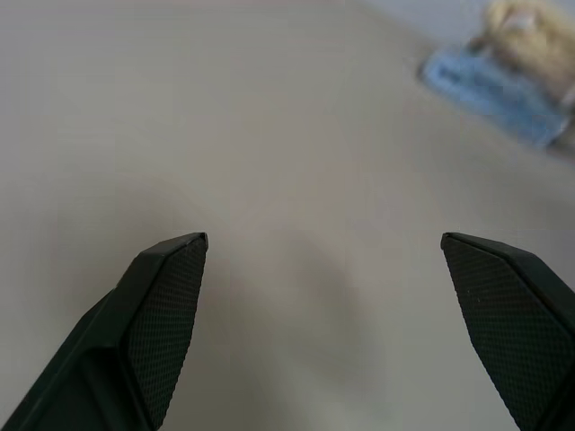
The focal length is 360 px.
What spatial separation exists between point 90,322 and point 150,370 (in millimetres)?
14

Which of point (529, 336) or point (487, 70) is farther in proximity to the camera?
point (487, 70)

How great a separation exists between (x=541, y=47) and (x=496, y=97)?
7.3cm

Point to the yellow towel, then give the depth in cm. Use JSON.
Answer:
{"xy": [529, 32], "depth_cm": 40.8}

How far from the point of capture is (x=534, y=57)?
1.329 feet

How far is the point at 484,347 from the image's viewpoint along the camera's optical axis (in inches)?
3.16

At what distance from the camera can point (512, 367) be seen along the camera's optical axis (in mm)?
71

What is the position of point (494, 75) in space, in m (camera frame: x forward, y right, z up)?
(0.421, 0.249, 0.169)

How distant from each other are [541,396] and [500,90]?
1.460ft

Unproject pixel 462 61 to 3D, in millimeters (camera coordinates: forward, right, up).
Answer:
(419, 209, 186)

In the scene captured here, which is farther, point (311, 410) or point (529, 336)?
point (311, 410)

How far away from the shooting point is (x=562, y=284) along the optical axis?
0.222ft

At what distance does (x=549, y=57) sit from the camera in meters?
0.397

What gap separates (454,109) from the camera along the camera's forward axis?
0.397 m

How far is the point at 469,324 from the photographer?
8.8 centimetres

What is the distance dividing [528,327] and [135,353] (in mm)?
73

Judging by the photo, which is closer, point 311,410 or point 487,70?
point 311,410

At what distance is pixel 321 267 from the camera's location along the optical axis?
16.1 cm
